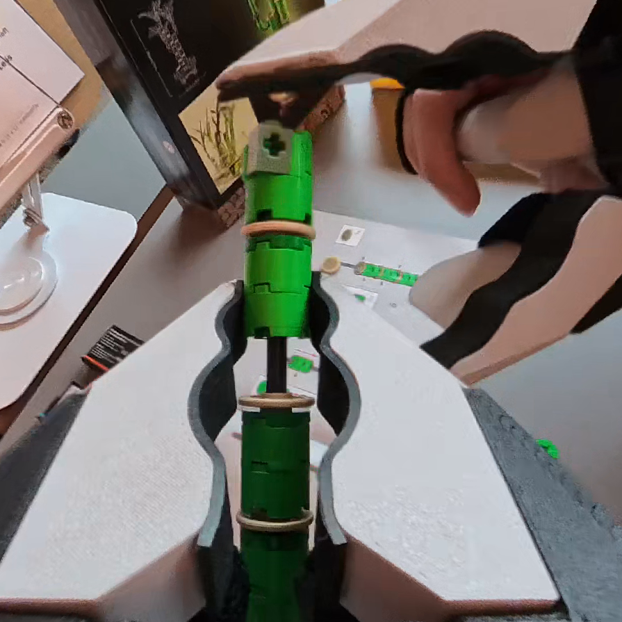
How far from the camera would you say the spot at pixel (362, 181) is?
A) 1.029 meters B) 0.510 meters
B)
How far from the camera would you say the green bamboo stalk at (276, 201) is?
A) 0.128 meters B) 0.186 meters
A)
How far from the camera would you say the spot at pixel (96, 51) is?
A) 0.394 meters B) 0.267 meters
A)
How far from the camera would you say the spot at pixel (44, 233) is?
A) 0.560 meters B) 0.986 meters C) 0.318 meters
A)
